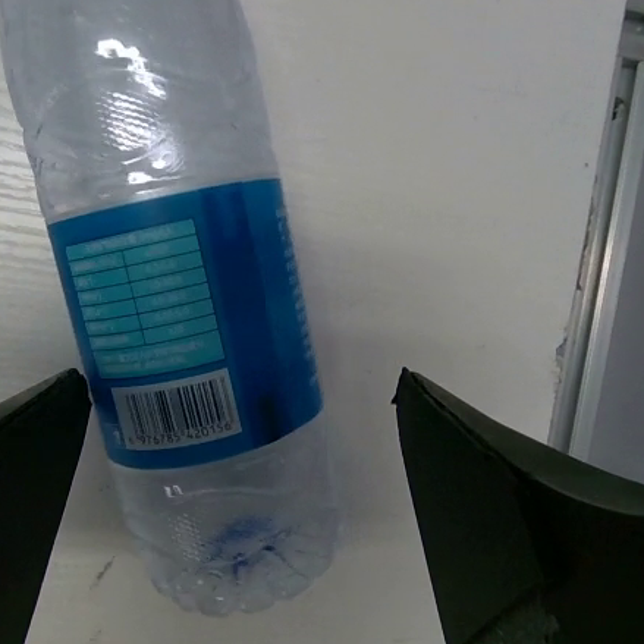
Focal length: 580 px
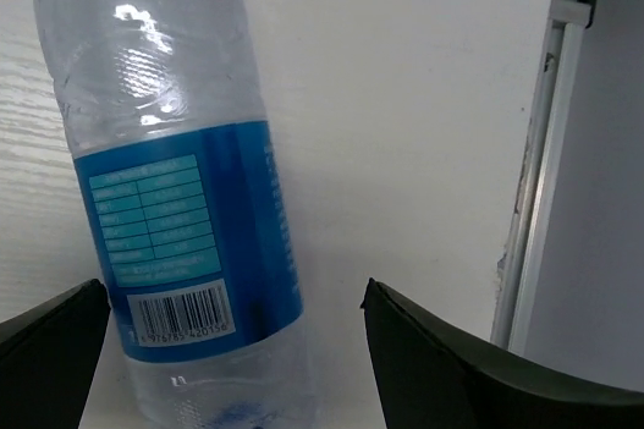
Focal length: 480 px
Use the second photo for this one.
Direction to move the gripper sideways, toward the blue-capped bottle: left.
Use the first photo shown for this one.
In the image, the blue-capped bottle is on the left.
